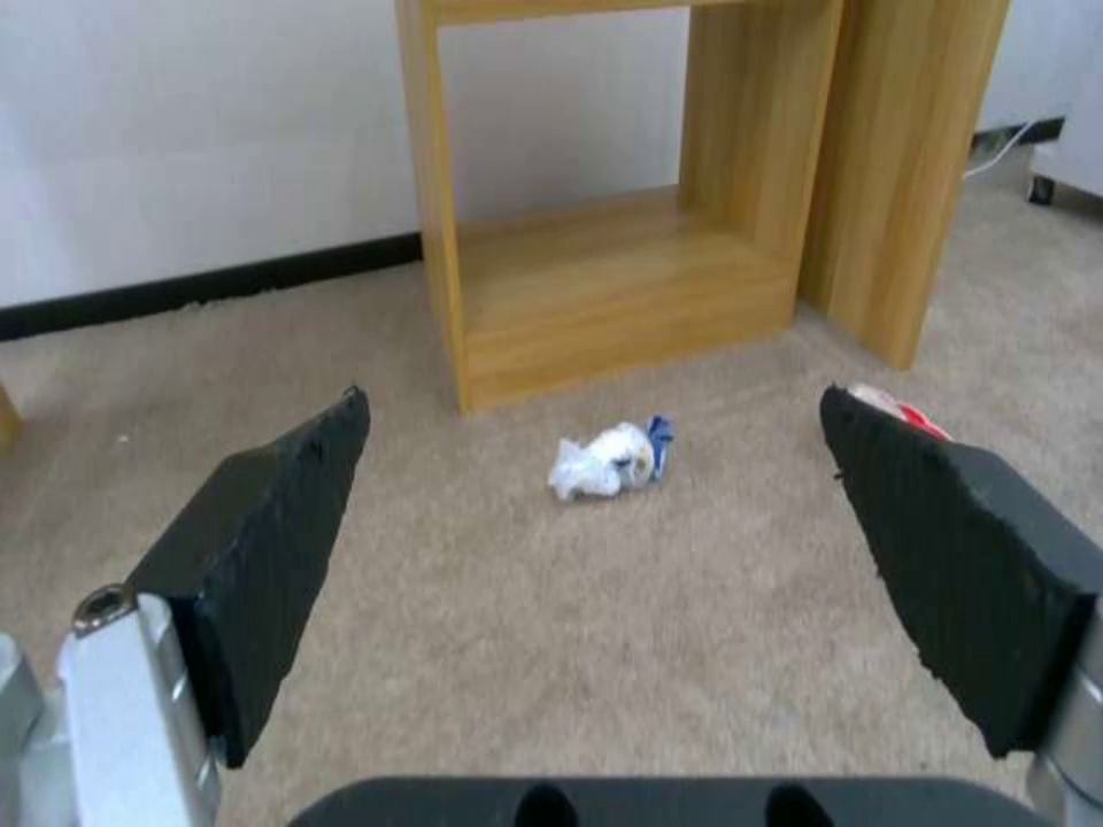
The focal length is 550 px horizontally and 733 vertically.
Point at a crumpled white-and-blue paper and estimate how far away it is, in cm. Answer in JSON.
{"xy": [609, 457], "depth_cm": 66.9}
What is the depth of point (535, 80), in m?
1.136
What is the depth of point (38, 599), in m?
0.608
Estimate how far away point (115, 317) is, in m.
1.047
